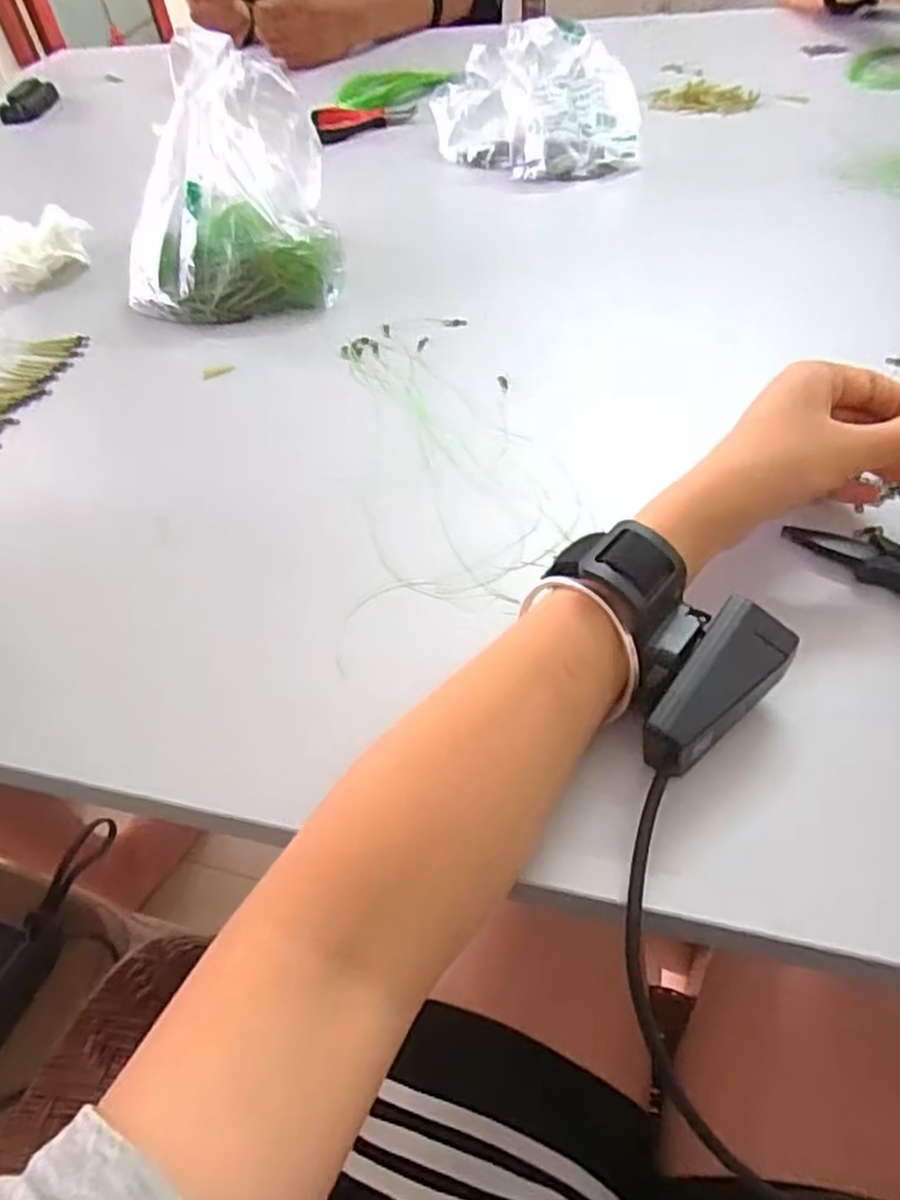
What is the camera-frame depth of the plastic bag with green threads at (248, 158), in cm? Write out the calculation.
Opposite edges: (221, 33), (221, 326)
Physical span across the view: about 22.1 cm
Apparent span = 326 - 33 = 293 px
Focal length: about 720 px
Distance = focal length * physical span / apparent span = 720 * 22.1 / 293 = 54.3 cm
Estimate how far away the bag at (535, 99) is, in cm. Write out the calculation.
Opposite edges: (429, 104), (639, 106)
Physical span across the view: about 19.6 cm
Apparent span = sqrt((639 - 429)^2 + (106 - 104)^2) = 210 px
Distance = focal length * physical span / apparent span = 720 * 19.6 / 210 = 67.2 cm
